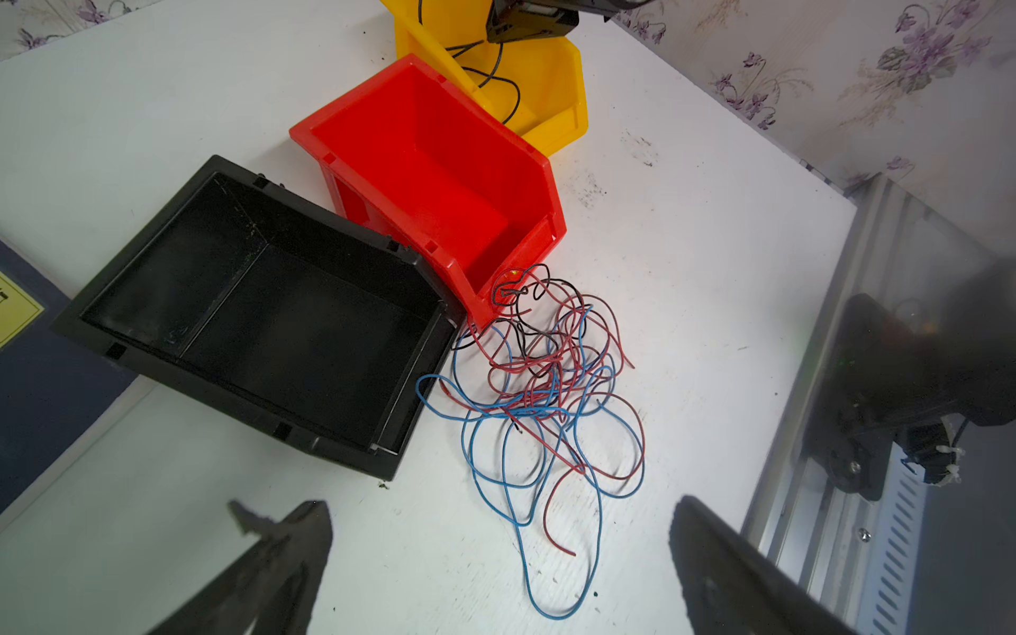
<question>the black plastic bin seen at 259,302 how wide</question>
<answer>11.9 centimetres</answer>
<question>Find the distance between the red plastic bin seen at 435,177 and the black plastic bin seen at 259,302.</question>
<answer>17.9 centimetres</answer>
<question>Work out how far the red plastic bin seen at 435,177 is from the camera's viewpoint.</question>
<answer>33.8 centimetres</answer>
